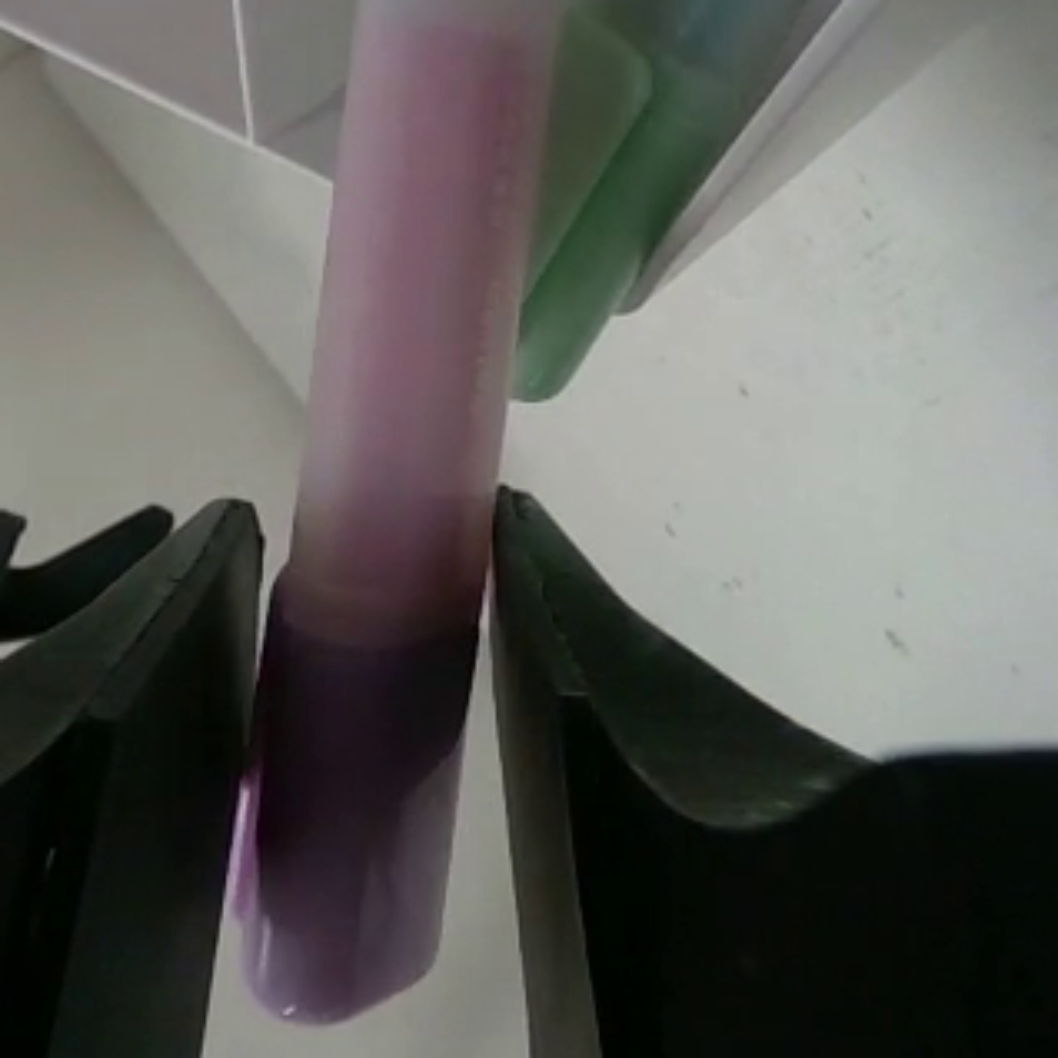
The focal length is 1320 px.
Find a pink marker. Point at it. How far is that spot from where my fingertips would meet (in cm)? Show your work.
Where the fingertips would meet: at (372, 522), depth ≈ 14.9 cm
Pink marker: at (370, 633), depth ≈ 12.7 cm
Ahead = object depth − fingertip depth = 12.7 − 14.9 = -2.2 cm
Right of the fingertips ≈ 0.1 cm
Down from the fingertips ≈ 0.8 cm
Straight-line distance = √(ahead² + right² + down²) = √((-2.2)² + 0.1² + 0.8²) = 2.3 cm
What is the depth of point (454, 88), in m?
0.124
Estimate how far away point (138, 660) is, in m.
0.095
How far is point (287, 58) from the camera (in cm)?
15.3
